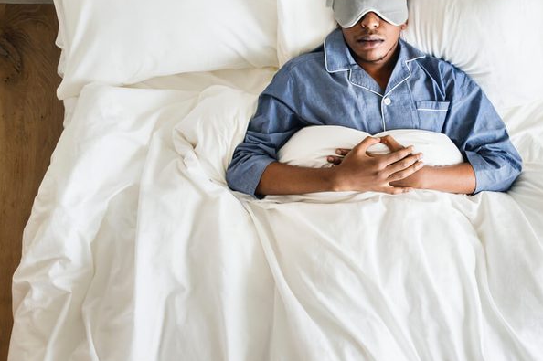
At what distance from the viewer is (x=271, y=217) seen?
1.21 meters

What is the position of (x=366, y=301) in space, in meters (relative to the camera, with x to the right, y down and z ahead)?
(0.15, 0.20, 1.06)

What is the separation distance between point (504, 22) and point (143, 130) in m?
0.78

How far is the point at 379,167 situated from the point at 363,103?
19 centimetres

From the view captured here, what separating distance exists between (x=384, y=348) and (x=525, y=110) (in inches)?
28.1

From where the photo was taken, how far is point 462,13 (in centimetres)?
135

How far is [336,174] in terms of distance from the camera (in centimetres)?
120

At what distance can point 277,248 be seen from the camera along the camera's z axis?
1158mm

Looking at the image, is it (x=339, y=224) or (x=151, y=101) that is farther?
(x=151, y=101)

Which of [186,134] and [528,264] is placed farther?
[186,134]

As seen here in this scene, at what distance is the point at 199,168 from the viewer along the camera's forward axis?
126cm

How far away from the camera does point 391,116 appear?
4.34 ft

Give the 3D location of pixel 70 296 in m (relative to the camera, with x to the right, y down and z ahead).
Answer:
(-0.36, 0.21, 1.16)

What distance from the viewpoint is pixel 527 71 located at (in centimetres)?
139

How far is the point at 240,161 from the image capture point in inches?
50.3

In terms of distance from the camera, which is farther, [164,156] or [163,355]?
[164,156]

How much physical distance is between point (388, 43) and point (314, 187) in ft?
1.12

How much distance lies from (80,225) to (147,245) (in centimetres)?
16

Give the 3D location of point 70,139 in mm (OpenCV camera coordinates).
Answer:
(-411, -84, 1320)

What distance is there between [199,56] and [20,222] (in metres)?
0.64

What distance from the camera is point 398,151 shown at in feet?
3.98
